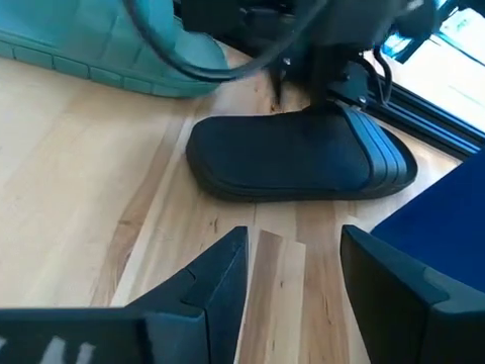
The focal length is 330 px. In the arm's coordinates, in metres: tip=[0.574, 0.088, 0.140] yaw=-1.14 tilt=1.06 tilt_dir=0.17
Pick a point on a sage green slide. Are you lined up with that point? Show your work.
Sage green slide: at (74, 36)
Going straight down, the gripper lands at: (185, 334)
Error right in the image ~ -0.140 m
Error up in the image ~ 0.223 m
Image right, in the arm's axes = (cos(yaw), sin(yaw)) = (cos(-1.14), sin(-1.14)) = (0.418, -0.909)
Image up, in the arm's axes = (-sin(yaw), cos(yaw)) = (0.909, 0.418)
Move = error right * image right + error up * image up = -0.140 * (0.418, -0.909) + 0.223 * (0.909, 0.418) = (0.144, 0.220) m
Target = tip + move = (0.574, 0.088) + (0.144, 0.220) = (0.718, 0.308) m
Distance to move = sqrt(0.144**2 + 0.220**2) = 0.263 m
Lined up (within 0.02 m)? 0.263 >= 0.02, so no
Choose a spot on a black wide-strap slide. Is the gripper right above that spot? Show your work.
Black wide-strap slide: at (316, 153)
Going straight down, the gripper lands at: (185, 334)
Error right in the image ~ 0.100 m
Error up in the image ~ 0.172 m
Image right, in the arm's axes = (cos(yaw), sin(yaw)) = (cos(-1.14), sin(-1.14)) = (0.418, -0.909)
Image up, in the arm's axes = (-sin(yaw), cos(yaw)) = (0.909, 0.418)
Move = error right * image right + error up * image up = 0.100 * (0.418, -0.909) + 0.172 * (0.909, 0.418) = (0.198, -0.019) m
Target = tip + move = (0.574, 0.088) + (0.198, -0.019) = (0.772, 0.069) m
Distance to move = sqrt(0.198**2 + (-0.019)**2) = 0.199 m
Lined up (within 0.02 m)? 0.199 >= 0.02, so no
